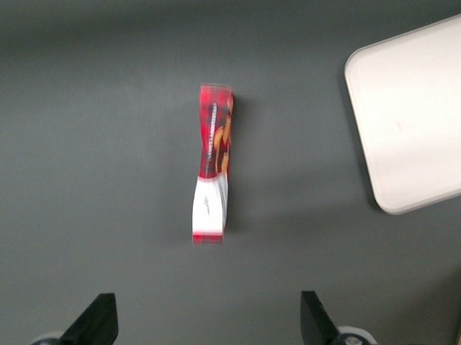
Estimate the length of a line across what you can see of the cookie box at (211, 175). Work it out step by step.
Real span ≈ 21.1 cm
Edges: (207, 240), (217, 85)
Span in the image = √((217 − 207)² + (240 − 85)²) = 155 px
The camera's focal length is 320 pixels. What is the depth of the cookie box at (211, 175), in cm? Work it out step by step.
Depth = focal length × real span ÷ span in the image = 320 × 21.1 ÷ 155 = 43.6 cm
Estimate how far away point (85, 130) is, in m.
0.509
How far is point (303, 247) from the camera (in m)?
0.551
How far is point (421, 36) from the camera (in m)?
0.487
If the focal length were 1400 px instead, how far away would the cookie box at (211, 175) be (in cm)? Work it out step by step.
Depth = focal length × real span ÷ span in the image = 1400 × 21.1 ÷ 155 = 190.6 cm
